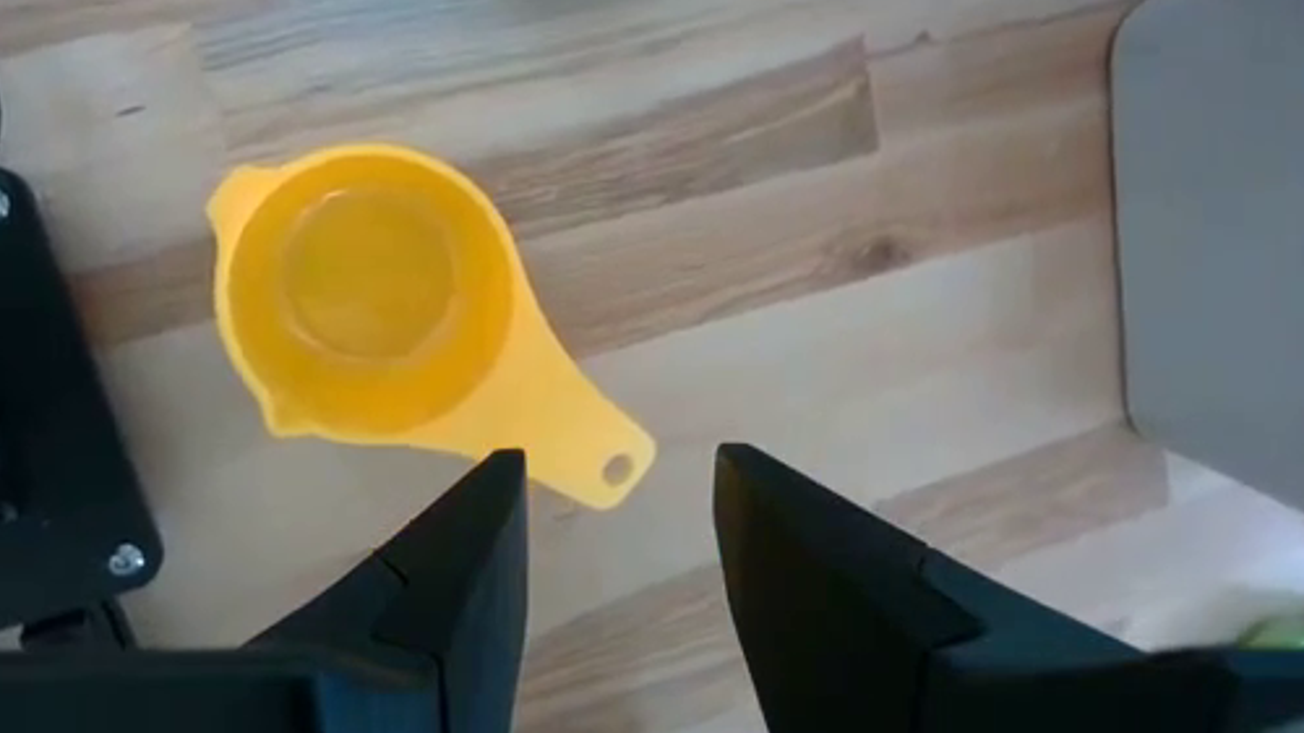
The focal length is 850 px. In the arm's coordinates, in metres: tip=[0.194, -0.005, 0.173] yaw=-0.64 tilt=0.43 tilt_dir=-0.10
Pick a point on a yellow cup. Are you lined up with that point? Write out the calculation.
Yellow cup: at (366, 290)
Going straight down, the gripper lands at: (379, 329)
Error right in the picture ≈ -0.004 m
Error up in the picture ≈ 0.012 m
Picture right, in the arm's axes = (cos(yaw), sin(yaw)) = (cos(-0.64), sin(-0.64)) = (0.802, -0.597)
Picture up, in the arm's axes = (-sin(yaw), cos(yaw)) = (0.597, 0.802)
Move = error right · picture right + error up · picture up = -0.004 · (0.802, -0.597) + 0.012 · (0.597, 0.802) = (0.004, 0.012) m
Goal = tip + move = (0.194, -0.005) + (0.004, 0.012) = (0.198, 0.007) m
Length of the move = √(0.004² + 0.012²) = 0.013 m
Lined up (within 0.02 m)? 0.013 < 0.02, so yes
